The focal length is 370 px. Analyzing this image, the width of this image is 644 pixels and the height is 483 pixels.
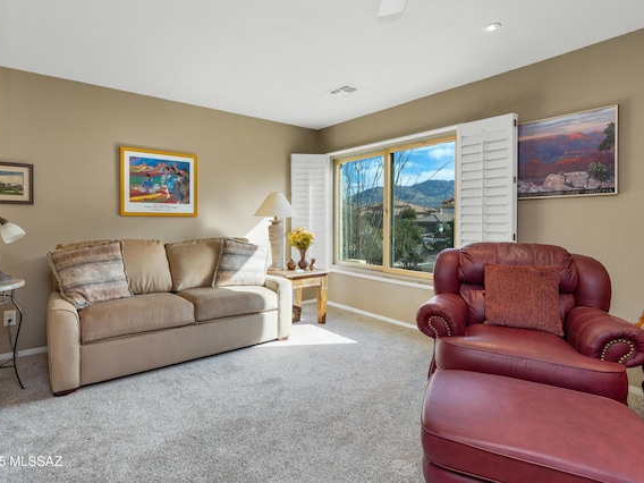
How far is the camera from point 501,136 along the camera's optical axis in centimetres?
309

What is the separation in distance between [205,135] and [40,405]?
2979 mm

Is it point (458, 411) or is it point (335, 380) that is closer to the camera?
point (458, 411)

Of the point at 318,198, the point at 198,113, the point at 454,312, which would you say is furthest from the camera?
the point at 318,198

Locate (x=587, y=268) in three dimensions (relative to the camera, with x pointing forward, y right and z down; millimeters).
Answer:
(2344, 1706, 171)

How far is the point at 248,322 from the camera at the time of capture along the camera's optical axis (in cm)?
338

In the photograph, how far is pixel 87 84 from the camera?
138 inches

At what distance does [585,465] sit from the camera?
1.08 meters

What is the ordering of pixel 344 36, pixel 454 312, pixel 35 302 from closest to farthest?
pixel 454 312 → pixel 344 36 → pixel 35 302

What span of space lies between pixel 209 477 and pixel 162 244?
253 centimetres

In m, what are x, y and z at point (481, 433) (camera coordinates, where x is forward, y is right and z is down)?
(1.23, 0.53, 0.64)

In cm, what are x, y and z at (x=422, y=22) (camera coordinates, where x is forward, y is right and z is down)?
(241, 66, -143)

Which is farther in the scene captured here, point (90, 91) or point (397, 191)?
point (397, 191)

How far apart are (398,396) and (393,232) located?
227 cm

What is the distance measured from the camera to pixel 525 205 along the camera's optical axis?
10.2ft

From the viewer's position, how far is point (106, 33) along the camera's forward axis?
8.49ft

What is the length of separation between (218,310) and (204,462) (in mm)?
1507

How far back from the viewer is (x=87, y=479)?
1.68m

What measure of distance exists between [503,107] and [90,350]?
3.81m

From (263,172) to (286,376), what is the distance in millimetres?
2774

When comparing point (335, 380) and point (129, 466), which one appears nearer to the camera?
point (129, 466)

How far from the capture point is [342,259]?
511 centimetres

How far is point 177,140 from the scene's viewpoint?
406 centimetres
